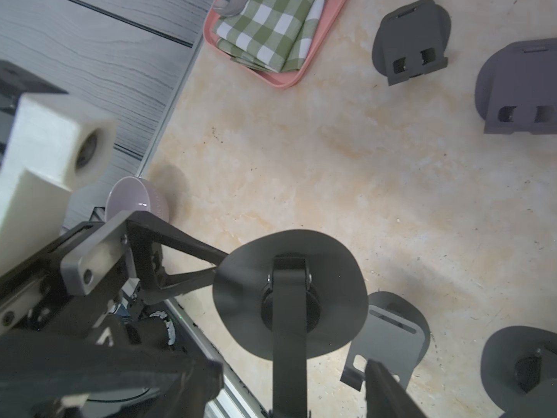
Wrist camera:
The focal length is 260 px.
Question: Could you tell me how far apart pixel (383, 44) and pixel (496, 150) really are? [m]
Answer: About 0.164m.

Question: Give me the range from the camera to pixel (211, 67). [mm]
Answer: About 464mm.

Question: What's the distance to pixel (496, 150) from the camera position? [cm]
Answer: About 26.1cm.

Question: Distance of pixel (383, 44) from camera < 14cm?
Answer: Nope.

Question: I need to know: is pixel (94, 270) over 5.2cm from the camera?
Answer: Yep.

